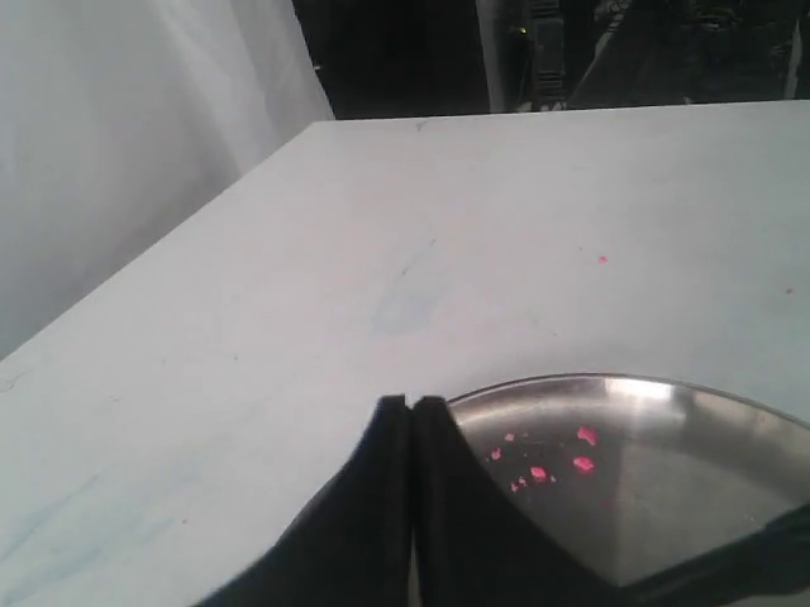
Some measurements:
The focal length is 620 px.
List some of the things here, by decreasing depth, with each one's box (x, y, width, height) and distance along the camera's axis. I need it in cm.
- white curtain: [0, 0, 332, 358]; 57.9 cm
- small pink piece: [577, 426, 20, 20]; 27.6 cm
- small pink piece: [573, 457, 22, 17]; 26.5 cm
- round metal pan: [451, 374, 359, 212]; 25.5 cm

